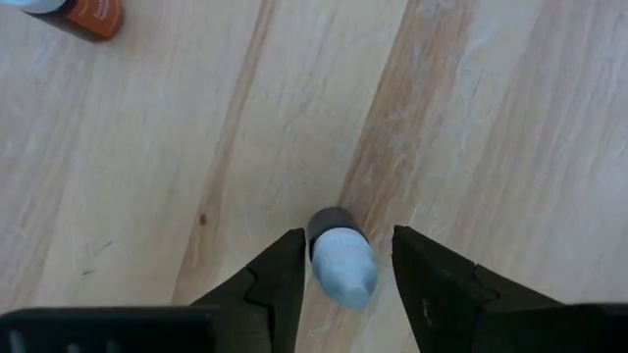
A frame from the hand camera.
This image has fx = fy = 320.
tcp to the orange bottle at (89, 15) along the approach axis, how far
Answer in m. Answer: 0.006 m.
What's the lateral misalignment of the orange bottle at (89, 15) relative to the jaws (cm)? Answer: Left 7.7 cm.
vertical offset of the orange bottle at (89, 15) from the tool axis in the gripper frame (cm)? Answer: Up 6.9 cm.
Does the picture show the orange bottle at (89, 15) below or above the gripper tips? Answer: Above.
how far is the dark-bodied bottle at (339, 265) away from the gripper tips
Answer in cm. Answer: 2.5 cm.
